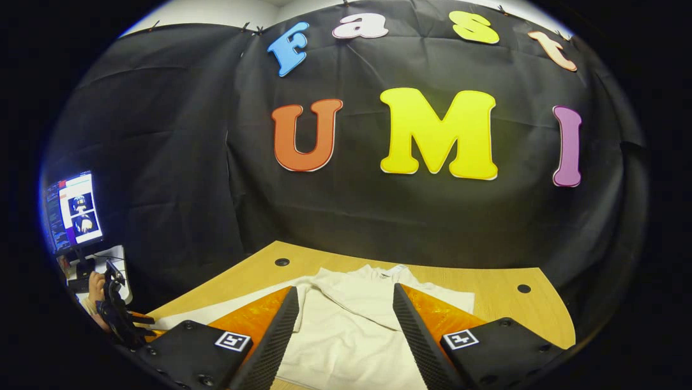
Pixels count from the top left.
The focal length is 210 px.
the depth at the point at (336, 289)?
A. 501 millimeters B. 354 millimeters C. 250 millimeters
A. 501 millimeters

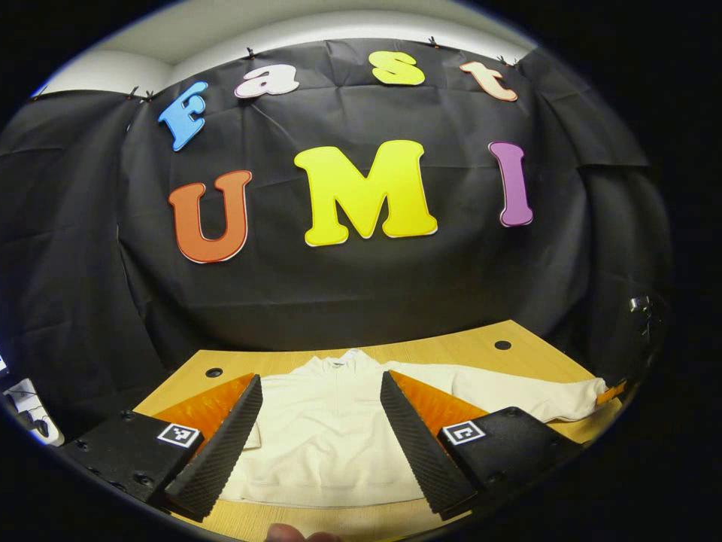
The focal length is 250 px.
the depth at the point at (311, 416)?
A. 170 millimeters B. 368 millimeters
B. 368 millimeters

